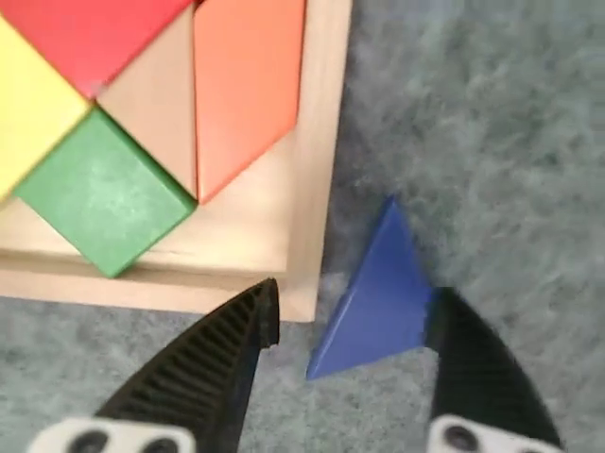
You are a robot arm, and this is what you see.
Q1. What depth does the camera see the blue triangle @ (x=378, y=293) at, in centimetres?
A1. 14.1 cm

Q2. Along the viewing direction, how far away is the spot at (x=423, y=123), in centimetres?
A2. 12.0 cm

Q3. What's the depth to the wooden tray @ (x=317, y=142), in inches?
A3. 4.6 in

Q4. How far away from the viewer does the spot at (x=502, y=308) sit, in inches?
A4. 5.7 in

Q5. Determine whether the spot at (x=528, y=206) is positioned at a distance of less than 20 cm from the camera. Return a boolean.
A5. true

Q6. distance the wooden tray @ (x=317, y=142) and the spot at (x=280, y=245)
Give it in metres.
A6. 0.037 m

